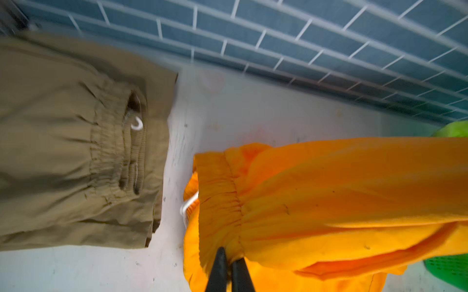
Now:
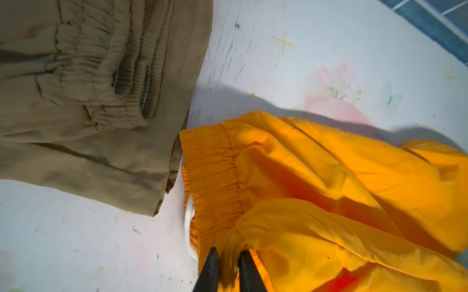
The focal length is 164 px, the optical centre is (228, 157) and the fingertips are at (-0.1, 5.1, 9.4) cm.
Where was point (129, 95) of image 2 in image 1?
[127, 185]
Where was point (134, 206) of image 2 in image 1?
[133, 244]
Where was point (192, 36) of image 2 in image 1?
[159, 140]
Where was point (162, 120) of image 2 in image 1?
[147, 191]
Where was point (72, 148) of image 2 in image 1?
[97, 219]
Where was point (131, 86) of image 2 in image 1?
[128, 179]
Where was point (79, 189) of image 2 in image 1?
[101, 242]
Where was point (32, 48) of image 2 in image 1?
[79, 175]
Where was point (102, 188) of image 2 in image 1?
[115, 238]
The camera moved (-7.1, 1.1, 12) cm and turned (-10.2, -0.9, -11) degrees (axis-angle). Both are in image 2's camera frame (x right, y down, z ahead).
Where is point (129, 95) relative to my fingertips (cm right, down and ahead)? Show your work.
Match in image 1: (127, 185)
Lens distortion: small, but non-square pixels can throw off triangulation
Estimated depth: about 12.6 cm
Right of the camera: about -7.6 cm
Down from the camera: about -4.5 cm
Offset = (right, down, depth) - fingertips = (-7.6, -4.5, 12.6) - (-0.1, 5.1, 9.4) = (-7.5, -9.6, 3.2) cm
Would closing now pinch that exact spot? no
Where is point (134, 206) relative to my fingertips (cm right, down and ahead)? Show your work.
Match in image 1: (133, 244)
Lens distortion: small, but non-square pixels can throw off triangulation
Estimated depth: about 13.3 cm
Right of the camera: about -7.6 cm
Down from the camera: about 3.7 cm
Offset = (right, down, depth) - fingertips = (-7.6, 3.7, 13.3) - (-0.1, 5.1, 9.4) = (-7.5, -1.4, 3.9) cm
Would closing now pinch that exact spot? no
